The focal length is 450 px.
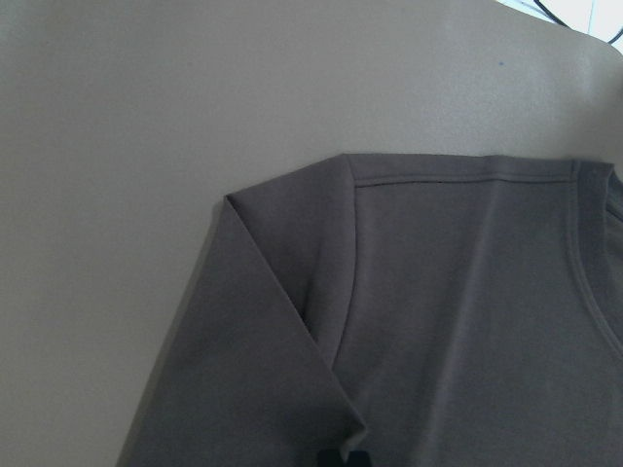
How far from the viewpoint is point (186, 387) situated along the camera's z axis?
0.189 m

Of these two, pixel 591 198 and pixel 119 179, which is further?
pixel 591 198

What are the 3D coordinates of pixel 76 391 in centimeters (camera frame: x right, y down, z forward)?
(-9.6, 6.3, 18.4)

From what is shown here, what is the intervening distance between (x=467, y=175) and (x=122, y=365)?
191 mm

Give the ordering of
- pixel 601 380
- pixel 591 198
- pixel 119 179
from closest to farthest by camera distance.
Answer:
pixel 119 179 → pixel 601 380 → pixel 591 198

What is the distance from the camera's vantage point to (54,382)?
18.4 cm

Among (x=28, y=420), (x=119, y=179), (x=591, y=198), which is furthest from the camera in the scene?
(x=591, y=198)

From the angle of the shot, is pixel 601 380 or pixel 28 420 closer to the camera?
pixel 28 420

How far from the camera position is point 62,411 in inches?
7.16

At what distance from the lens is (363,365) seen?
20.8cm

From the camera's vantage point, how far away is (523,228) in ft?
0.792

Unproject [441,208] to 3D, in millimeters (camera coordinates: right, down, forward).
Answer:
(67, -14, 234)

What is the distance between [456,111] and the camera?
0.249m

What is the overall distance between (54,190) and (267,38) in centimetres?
12.8

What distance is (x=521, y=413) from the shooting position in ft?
0.717

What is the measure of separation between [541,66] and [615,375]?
17.7 cm

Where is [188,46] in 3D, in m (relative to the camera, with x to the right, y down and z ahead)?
(-0.062, -0.095, 0.226)

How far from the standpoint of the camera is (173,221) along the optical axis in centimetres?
20.7

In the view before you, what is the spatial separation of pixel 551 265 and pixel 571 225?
0.027 meters

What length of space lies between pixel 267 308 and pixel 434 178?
0.111m

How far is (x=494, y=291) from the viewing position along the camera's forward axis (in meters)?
0.230

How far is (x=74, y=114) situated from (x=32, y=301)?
86 mm

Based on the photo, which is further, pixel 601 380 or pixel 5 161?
pixel 601 380
